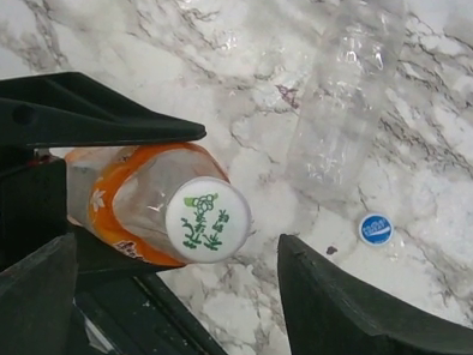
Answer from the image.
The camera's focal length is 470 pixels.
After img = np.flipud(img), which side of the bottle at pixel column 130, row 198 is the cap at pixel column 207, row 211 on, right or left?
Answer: Right
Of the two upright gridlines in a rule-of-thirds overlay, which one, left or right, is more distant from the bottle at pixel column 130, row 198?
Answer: Right
